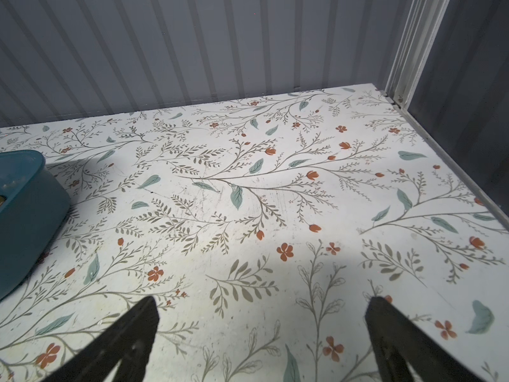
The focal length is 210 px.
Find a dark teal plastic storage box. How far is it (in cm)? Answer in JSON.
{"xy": [10, 240], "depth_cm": 19.9}
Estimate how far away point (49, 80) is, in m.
0.399
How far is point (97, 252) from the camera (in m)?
0.231
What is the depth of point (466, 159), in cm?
30.5
